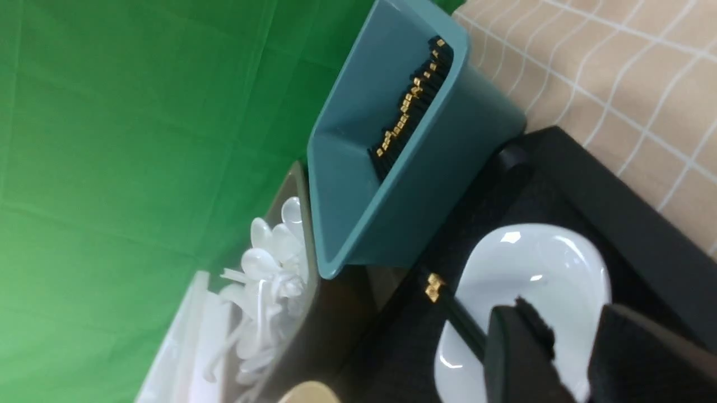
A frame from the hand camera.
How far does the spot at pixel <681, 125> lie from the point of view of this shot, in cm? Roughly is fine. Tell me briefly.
26 cm from the camera.
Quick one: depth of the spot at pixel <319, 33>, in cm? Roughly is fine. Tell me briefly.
62 cm or so.
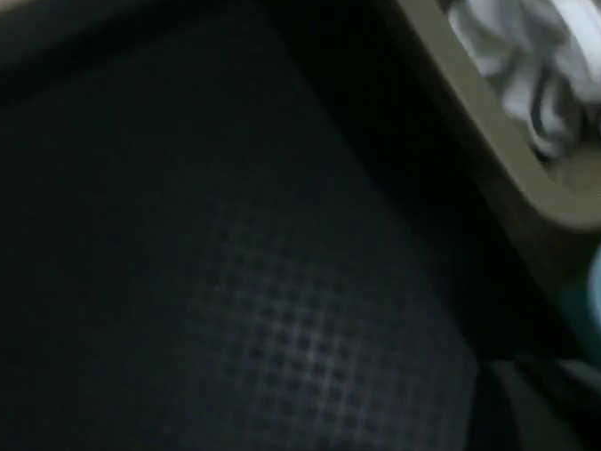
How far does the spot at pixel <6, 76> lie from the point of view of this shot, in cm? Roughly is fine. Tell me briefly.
35 cm from the camera.
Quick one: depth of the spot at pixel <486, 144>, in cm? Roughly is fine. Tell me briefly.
34 cm or so.
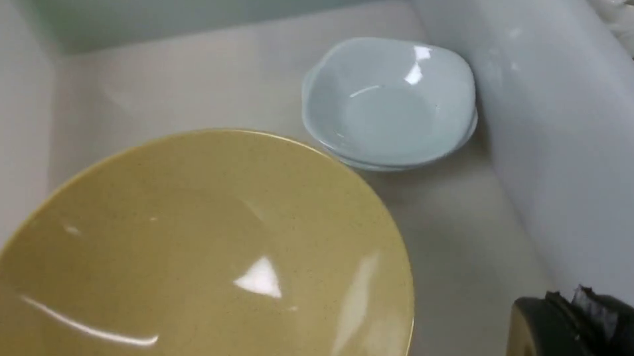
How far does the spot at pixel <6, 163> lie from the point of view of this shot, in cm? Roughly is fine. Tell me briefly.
43 cm from the camera.
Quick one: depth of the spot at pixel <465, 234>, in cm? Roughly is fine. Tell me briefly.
43 cm or so.
